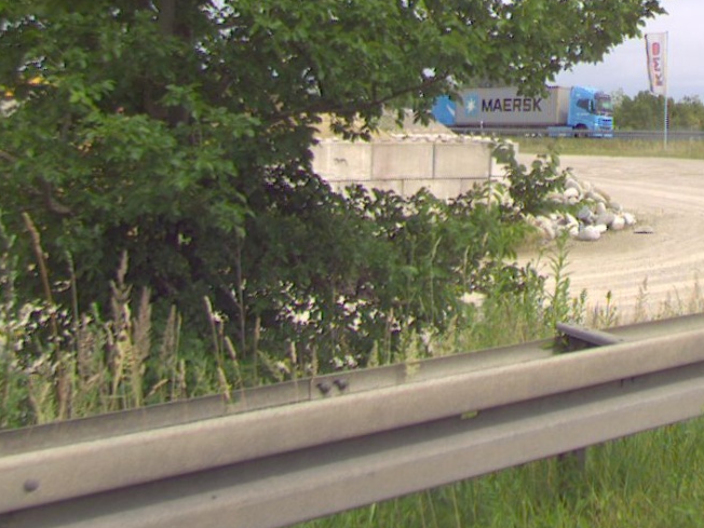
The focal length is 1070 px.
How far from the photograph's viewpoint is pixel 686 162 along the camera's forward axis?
55.2 m

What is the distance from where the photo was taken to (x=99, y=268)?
5531 millimetres

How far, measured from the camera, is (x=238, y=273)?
19.9 feet

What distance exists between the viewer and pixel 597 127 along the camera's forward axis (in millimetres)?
75723

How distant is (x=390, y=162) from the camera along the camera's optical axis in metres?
23.6

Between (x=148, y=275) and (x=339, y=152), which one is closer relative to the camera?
(x=148, y=275)

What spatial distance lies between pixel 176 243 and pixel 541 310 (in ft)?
37.6

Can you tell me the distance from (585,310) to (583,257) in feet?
21.1

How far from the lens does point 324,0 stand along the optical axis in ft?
15.3

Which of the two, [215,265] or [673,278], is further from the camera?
[673,278]

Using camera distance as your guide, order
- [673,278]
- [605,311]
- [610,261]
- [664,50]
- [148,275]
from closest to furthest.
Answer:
[148,275] → [605,311] → [673,278] → [610,261] → [664,50]

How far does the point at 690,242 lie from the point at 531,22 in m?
21.4

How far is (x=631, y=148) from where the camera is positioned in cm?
6779

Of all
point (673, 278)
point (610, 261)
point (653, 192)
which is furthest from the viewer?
point (653, 192)

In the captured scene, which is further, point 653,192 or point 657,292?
point 653,192

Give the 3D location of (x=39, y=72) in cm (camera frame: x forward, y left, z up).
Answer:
(465, 129, 78)

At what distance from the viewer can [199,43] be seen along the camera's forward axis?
5174 mm

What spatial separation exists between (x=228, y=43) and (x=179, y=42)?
0.22 meters

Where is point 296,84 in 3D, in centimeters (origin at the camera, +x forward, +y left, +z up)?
(516, 26, 82)

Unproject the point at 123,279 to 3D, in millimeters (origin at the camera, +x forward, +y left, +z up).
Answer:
(5698, 1128, -56)

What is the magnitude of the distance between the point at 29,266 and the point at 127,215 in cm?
123

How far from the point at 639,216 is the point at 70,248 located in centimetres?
2697

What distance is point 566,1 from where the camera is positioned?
6200mm
